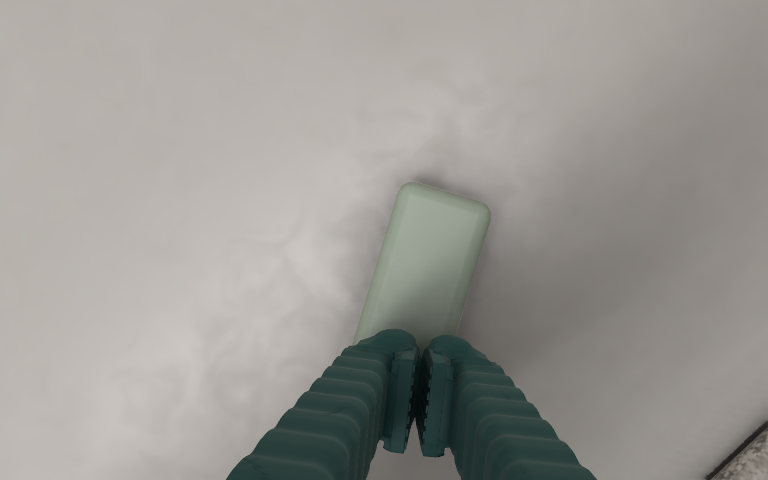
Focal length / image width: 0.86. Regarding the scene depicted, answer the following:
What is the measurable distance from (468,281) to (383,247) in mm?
46

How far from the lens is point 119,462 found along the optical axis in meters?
0.367

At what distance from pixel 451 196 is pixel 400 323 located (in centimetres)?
6.9

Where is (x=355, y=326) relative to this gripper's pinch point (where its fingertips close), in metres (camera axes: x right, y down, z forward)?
(-0.031, -0.019, 0.063)

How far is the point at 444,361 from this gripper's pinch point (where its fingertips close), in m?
0.036

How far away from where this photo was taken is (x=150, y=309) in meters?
0.364

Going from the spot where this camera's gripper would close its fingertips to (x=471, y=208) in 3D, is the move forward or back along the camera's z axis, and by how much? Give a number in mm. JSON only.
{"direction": "forward", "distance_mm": 36}

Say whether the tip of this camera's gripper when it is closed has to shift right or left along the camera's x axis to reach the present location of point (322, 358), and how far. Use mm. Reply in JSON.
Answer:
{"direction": "left", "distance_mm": 49}

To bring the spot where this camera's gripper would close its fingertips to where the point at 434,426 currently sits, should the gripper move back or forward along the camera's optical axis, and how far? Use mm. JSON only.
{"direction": "back", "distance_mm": 34}

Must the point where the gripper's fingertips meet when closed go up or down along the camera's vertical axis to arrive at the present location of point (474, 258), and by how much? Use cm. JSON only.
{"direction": "up", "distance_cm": 5.7}

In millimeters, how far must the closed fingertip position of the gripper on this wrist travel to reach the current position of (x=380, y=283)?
61

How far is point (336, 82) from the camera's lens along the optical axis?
1.170 feet

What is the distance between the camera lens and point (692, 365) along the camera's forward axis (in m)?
0.350

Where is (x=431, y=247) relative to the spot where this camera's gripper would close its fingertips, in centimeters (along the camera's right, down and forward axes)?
(0.9, -6.2, 3.6)

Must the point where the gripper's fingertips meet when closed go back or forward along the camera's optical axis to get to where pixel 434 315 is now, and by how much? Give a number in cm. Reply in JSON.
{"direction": "forward", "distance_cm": 3.7}

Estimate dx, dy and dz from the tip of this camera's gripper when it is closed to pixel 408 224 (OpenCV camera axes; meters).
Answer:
(-0.003, -0.074, 0.037)

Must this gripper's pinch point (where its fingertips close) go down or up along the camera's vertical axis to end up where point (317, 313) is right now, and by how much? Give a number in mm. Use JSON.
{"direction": "up", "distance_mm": 26}

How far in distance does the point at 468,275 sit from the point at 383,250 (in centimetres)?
4.5

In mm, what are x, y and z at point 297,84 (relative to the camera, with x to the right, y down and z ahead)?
(-47, -84, 358)

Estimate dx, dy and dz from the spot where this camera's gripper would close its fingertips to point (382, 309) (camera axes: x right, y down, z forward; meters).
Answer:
(-0.016, -0.031, 0.038)
